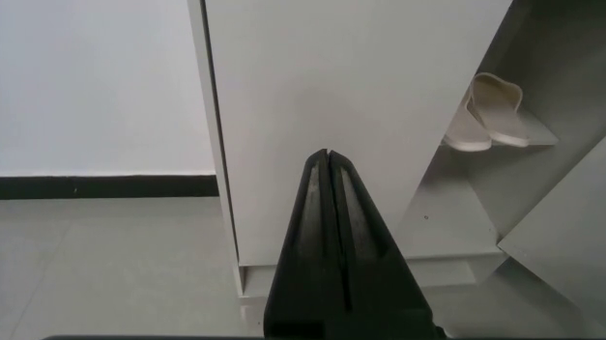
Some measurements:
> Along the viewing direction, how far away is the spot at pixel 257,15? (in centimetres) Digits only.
25.4
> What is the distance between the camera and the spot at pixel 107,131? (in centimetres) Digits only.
68.9
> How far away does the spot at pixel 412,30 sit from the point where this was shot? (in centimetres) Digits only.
28.2
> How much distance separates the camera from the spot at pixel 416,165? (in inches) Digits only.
16.3
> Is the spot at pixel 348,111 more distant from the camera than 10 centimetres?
Yes
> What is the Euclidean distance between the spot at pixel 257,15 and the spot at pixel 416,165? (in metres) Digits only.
0.270
